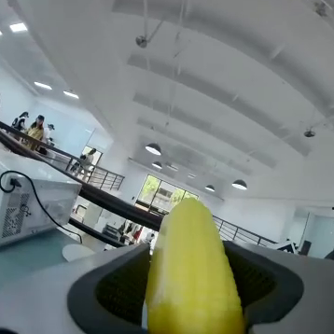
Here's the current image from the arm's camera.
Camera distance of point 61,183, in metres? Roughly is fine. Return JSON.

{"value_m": 0.51}

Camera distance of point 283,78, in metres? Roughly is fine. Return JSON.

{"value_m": 1.60}

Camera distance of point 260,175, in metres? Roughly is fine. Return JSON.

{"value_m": 4.99}

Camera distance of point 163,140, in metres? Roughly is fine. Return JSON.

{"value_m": 6.19}

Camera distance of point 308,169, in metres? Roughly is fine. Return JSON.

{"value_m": 3.02}

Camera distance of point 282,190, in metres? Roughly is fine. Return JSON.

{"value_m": 3.79}

